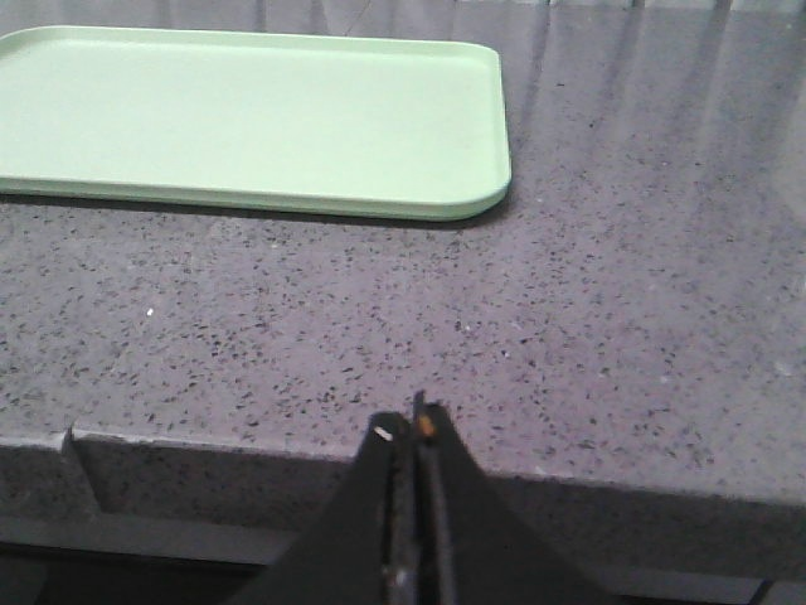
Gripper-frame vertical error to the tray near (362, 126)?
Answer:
Up: 31 millimeters.
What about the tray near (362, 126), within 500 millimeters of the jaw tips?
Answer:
Yes.
